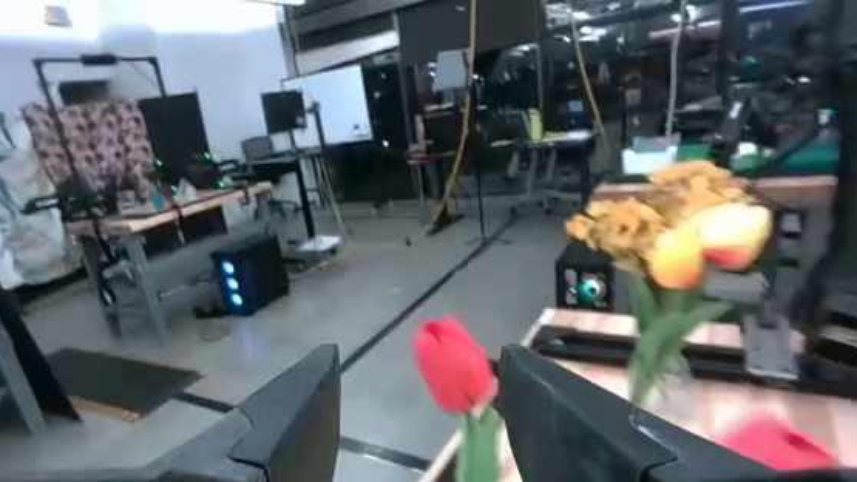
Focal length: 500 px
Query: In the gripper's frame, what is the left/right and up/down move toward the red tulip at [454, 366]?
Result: right 2.7 cm and down 6.2 cm
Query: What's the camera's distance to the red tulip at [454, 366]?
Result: 23.5 cm
